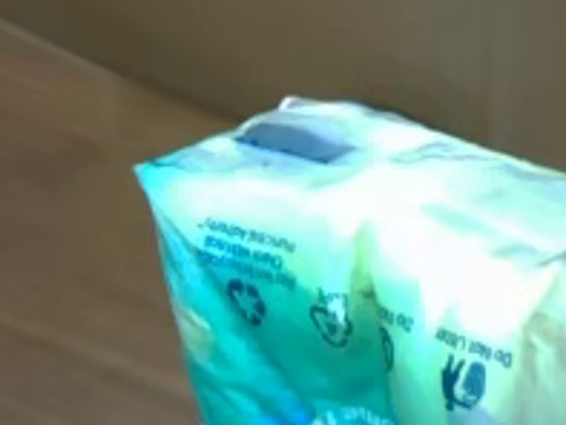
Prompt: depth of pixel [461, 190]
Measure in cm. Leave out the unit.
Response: 8.9

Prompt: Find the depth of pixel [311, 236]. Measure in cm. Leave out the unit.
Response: 8.8

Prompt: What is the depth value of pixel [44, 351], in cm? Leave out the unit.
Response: 51.6

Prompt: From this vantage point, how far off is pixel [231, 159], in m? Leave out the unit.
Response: 0.098

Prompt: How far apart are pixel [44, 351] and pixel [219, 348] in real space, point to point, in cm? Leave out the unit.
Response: 43.5

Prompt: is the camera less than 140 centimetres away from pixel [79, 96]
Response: yes

